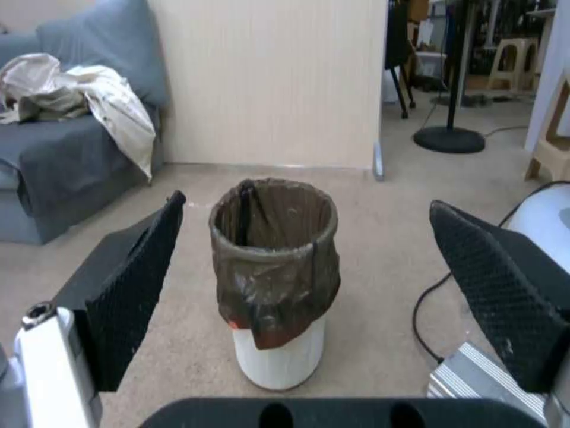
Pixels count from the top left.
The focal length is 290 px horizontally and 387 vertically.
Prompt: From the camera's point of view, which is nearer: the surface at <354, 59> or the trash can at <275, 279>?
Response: trash can at <275, 279>

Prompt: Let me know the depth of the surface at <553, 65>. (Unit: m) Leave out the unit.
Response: 1.40

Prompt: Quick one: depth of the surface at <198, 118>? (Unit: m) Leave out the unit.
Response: 1.55

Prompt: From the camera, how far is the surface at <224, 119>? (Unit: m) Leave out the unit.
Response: 1.53

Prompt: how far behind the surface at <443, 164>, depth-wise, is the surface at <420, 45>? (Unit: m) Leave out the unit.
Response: 2.16

